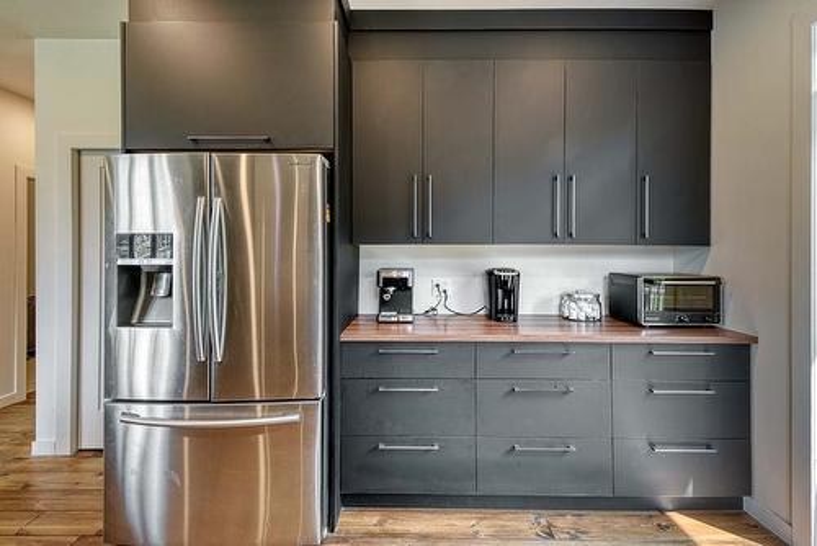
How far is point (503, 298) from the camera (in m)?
2.754
